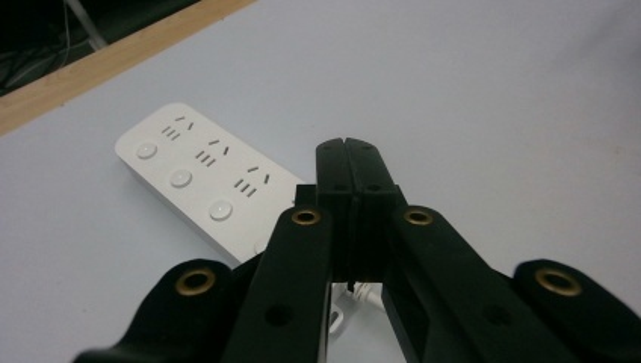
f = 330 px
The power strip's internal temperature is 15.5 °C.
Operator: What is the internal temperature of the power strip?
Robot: 15.5 °C
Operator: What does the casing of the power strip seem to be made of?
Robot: Hard plastic
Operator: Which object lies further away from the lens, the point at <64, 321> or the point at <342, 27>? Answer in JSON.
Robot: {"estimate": "point at <342, 27>"}
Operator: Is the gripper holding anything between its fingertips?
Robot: No, its fingertips are closed together with nothing visible between them.
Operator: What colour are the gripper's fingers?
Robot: The gripper's fingers are black.
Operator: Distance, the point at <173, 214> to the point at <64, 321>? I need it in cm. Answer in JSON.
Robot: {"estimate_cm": 9.4}
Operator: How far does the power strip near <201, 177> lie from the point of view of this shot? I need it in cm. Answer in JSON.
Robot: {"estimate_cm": 23.4}
